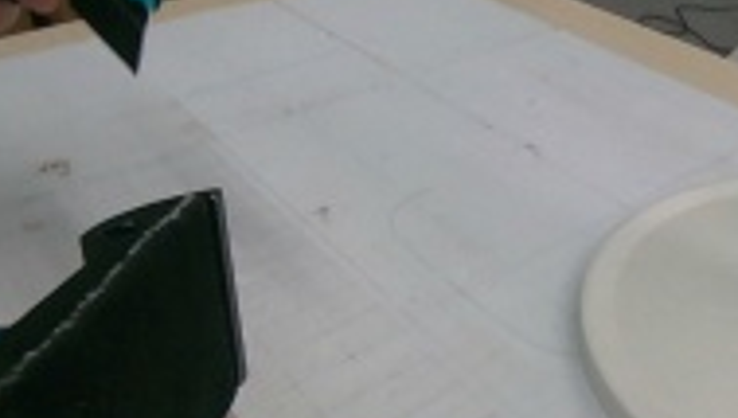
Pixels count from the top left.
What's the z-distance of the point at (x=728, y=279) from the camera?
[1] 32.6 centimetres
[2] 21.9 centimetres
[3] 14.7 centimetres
1
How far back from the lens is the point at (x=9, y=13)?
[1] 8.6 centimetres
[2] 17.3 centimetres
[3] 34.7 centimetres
3
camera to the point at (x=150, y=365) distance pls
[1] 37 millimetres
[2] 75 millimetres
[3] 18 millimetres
2
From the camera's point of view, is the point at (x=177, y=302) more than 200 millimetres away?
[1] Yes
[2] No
2
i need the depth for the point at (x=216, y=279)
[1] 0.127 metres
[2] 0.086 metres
2
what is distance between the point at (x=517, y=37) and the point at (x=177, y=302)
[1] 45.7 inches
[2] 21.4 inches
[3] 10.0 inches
2
